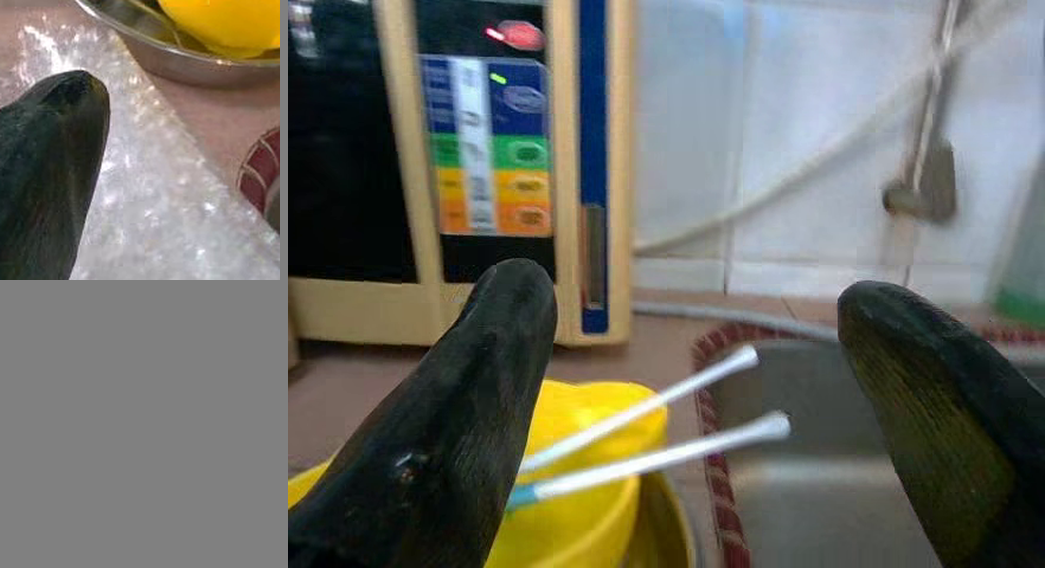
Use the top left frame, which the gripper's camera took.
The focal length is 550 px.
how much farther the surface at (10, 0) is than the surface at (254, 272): 18.2cm
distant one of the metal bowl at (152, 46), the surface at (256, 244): the metal bowl at (152, 46)
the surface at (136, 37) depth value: 25.9cm
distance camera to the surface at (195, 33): 28.7cm
